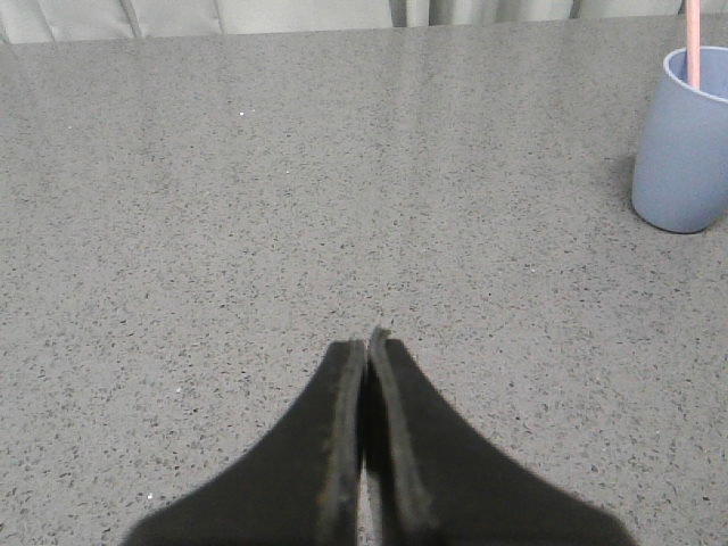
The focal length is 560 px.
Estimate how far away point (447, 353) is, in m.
0.314
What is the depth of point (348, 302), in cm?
34.2
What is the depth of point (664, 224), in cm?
38.6
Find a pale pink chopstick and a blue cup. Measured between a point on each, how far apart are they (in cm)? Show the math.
Pale pink chopstick: pixel (691, 59), depth: about 35.4 cm
Blue cup: pixel (680, 167), depth: about 35.4 cm
Gap across the image: about 6.8 cm
Depth gap = 35.4 - 35.4 = 0.0 cm
Straight-line distance = sqrt(gap across the image^2 + depth gap^2) = sqrt(6.8^2 + 0.0^2) = 6.8 cm
